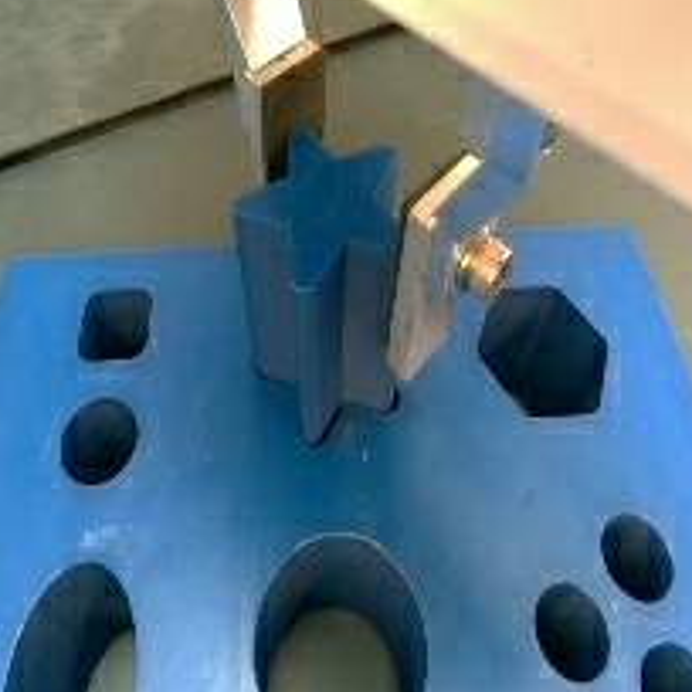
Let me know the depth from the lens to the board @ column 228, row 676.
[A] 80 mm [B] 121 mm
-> B
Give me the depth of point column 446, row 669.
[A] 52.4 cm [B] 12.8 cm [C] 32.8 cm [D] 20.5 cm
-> B
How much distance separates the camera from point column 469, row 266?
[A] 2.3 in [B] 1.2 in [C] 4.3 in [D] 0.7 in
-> C
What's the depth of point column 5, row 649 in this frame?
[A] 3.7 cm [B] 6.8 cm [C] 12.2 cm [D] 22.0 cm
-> C
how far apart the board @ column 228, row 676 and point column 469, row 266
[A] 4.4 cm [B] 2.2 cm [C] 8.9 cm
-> C
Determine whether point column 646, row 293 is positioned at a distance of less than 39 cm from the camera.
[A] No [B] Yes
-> B
